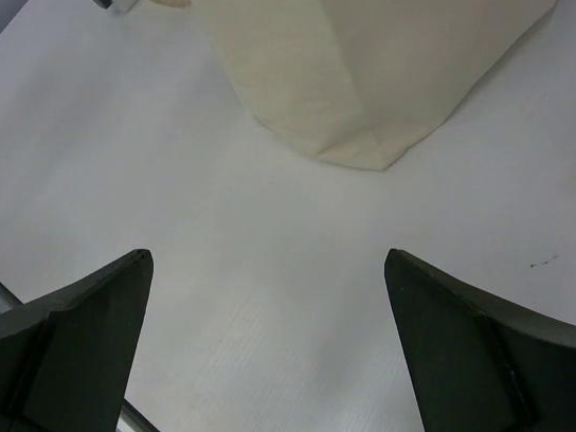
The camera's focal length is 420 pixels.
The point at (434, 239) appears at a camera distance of 38.1 cm.
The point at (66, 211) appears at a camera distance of 52.2 cm.
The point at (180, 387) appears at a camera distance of 39.5 cm.
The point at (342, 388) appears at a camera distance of 35.6 cm.
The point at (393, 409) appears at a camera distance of 34.0 cm.
